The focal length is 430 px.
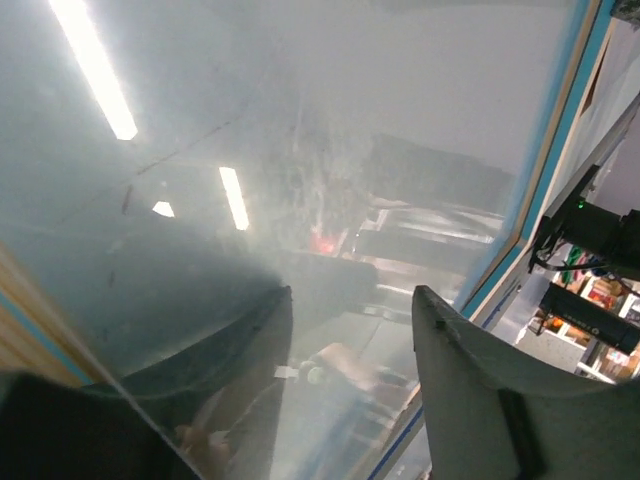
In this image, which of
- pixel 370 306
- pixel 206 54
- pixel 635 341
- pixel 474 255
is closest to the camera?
pixel 206 54

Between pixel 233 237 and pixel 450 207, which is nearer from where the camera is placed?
pixel 233 237

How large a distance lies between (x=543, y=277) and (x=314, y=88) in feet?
2.58

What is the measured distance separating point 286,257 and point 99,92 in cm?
7.8

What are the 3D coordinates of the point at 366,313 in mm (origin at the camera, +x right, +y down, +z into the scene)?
(24, 37, 218)

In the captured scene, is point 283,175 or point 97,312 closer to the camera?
point 97,312

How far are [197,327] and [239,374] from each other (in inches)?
1.86

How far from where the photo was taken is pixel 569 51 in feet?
0.86

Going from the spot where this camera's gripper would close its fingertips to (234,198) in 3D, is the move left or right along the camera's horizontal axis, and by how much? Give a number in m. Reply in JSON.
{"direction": "left", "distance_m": 0.032}

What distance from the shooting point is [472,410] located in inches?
2.79

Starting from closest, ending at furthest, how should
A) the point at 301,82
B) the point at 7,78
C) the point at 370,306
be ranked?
1. the point at 7,78
2. the point at 301,82
3. the point at 370,306

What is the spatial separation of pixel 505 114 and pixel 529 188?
136mm

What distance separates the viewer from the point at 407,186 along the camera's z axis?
0.19 meters

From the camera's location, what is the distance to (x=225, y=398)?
0.255 ft

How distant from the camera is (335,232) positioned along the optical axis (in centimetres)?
16.0

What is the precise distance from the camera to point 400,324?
0.879 feet

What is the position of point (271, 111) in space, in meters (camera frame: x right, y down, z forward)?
(-0.012, -0.032, 0.110)

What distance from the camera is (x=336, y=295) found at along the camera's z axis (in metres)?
0.18

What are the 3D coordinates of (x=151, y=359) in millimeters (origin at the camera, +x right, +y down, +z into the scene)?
(-45, 32, 120)

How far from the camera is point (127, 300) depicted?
0.343 feet

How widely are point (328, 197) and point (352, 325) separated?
88 mm

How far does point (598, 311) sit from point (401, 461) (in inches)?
25.31

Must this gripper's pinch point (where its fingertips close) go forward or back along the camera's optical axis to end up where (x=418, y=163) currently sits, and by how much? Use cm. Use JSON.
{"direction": "forward", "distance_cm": 3.5}

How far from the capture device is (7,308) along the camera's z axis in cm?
8.4

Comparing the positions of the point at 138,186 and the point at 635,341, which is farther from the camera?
the point at 635,341

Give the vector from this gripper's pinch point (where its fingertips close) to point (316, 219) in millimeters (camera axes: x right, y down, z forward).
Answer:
(-11, -26, -2)

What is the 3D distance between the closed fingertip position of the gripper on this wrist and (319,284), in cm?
2.3
